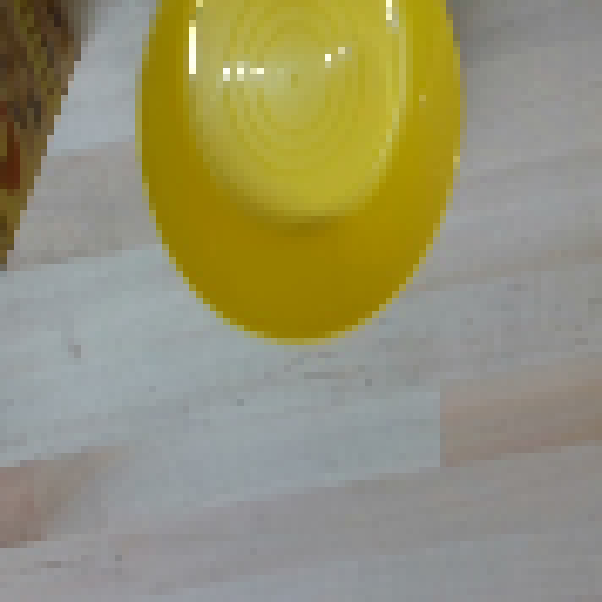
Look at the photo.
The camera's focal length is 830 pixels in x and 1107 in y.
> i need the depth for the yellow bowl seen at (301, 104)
34.7 centimeters.
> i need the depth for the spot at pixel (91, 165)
35.5 centimeters.
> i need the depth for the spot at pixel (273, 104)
34.6 centimeters.
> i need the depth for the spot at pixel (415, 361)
39.0 centimeters.
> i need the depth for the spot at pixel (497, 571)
43.1 centimeters.
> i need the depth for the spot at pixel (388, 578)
43.0 centimeters.
